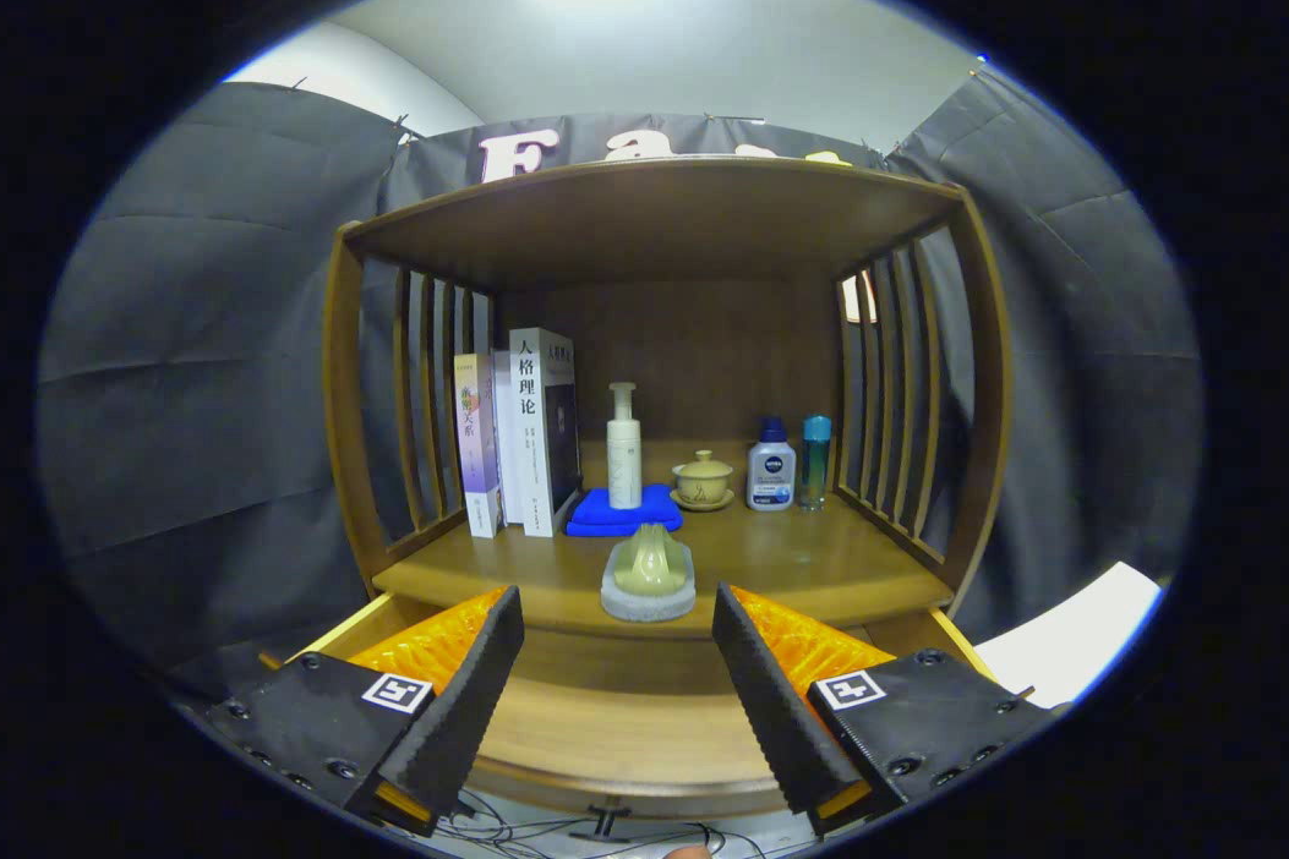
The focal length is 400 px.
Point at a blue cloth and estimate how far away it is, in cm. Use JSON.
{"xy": [600, 520], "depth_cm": 45.1}
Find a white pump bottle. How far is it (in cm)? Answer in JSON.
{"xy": [622, 426], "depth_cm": 49.9}
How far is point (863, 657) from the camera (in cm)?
7.9
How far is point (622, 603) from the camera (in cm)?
27.9
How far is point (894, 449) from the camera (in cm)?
38.2
